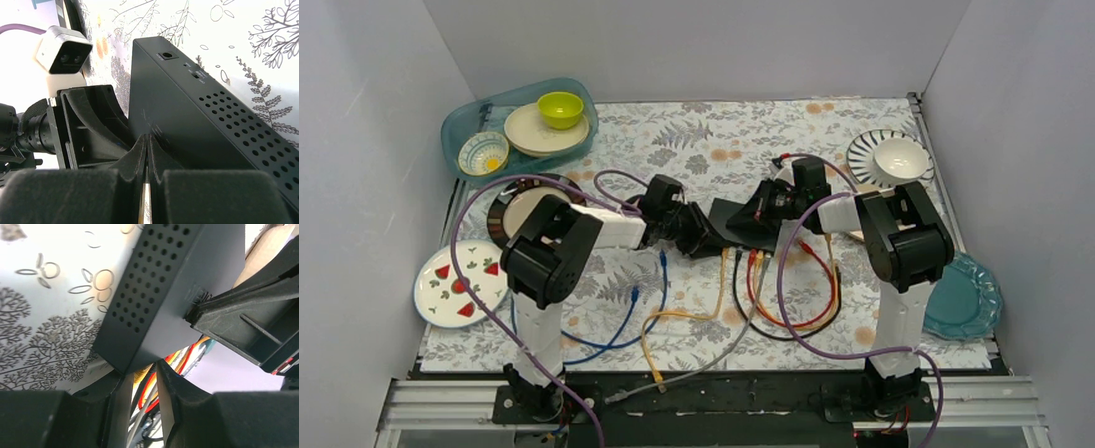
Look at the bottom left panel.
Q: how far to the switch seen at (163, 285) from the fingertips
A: 0.082 m
